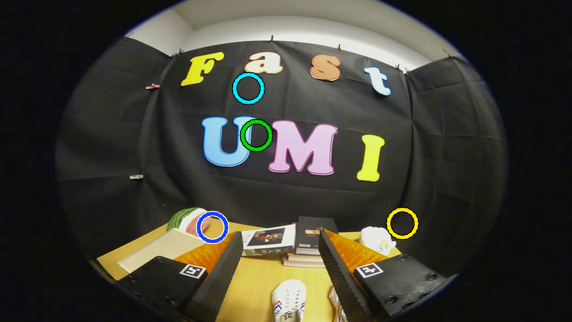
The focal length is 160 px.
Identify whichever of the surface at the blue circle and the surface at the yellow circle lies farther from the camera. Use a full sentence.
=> When the surface at the blue circle and the surface at the yellow circle are compared by camera distance, the farther is the surface at the yellow circle.
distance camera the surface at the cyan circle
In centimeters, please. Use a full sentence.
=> The surface at the cyan circle is at a depth of 86.8cm.
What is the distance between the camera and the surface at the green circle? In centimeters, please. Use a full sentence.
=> The z-distance from the camera to the surface at the green circle is 87.7cm.
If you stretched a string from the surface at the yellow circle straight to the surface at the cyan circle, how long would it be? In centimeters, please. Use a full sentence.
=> The surface at the yellow circle and the surface at the cyan circle are 150.5cm apart.
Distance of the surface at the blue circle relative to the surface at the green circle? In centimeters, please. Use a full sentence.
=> The real-world distance between the surface at the green circle and the surface at the blue circle is approximately 63.4cm.
